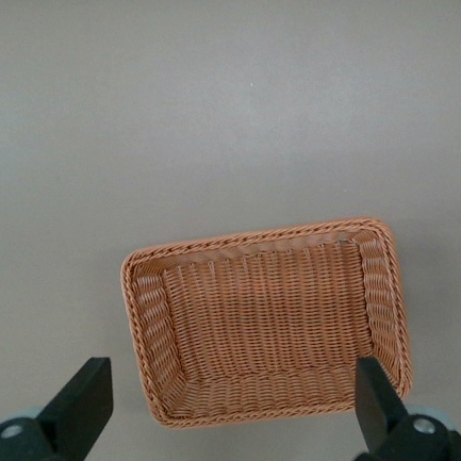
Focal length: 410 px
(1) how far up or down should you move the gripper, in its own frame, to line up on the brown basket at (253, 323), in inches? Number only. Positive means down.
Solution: 5.1
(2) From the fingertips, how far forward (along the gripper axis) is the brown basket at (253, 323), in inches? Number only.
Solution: 15.6
